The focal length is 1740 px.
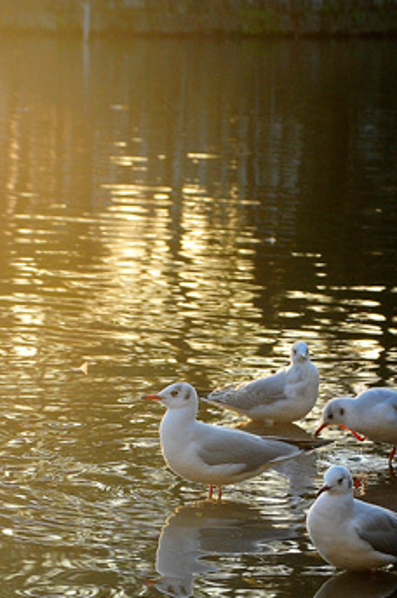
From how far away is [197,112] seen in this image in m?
32.7

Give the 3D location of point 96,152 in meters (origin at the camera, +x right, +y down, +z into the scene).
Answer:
(-1.55, -2.22, 26.84)

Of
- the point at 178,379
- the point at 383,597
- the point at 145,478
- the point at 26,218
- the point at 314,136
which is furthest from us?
the point at 314,136

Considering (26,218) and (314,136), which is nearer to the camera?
(26,218)

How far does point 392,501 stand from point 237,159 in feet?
55.5

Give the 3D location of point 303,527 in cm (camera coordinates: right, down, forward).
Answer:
(59, 128, 975)

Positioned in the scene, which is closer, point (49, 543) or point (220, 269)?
point (49, 543)

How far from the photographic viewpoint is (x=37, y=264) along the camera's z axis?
17769 mm

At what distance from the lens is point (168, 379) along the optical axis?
12870mm

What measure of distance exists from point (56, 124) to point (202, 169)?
5360 mm

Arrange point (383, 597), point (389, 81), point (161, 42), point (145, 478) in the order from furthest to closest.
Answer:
1. point (161, 42)
2. point (389, 81)
3. point (145, 478)
4. point (383, 597)

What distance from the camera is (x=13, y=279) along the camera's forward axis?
17.0 metres

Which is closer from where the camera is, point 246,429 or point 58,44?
point 246,429

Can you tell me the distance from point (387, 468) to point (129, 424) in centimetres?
183

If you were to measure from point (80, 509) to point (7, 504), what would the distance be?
0.42m

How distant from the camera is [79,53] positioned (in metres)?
45.2

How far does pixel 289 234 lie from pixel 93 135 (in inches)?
376

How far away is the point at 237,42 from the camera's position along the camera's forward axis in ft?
168

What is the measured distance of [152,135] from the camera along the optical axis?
29.2 metres

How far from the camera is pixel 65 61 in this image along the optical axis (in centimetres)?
4240

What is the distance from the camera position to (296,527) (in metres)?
9.75

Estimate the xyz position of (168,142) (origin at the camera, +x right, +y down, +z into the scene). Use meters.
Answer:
(-0.49, -2.52, 28.44)

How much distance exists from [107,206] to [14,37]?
27.0m
